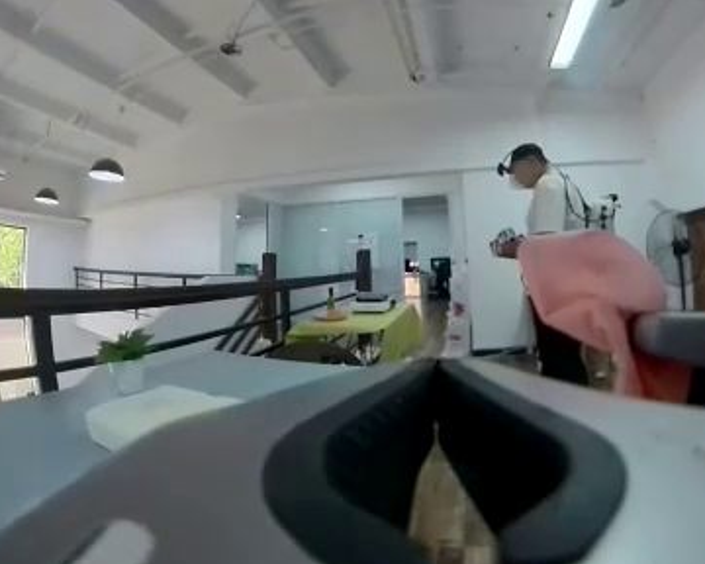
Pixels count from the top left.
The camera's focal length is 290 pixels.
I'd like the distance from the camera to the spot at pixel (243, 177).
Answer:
4.43 m.
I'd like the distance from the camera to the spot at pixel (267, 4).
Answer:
2.20 m.
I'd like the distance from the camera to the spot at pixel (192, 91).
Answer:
4.05 m.
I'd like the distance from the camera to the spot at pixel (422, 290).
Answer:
5.63 m.
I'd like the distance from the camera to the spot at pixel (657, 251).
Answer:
2.25 m.
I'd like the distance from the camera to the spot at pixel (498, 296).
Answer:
3.33 m.
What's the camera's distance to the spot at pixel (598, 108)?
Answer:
2.49 m.
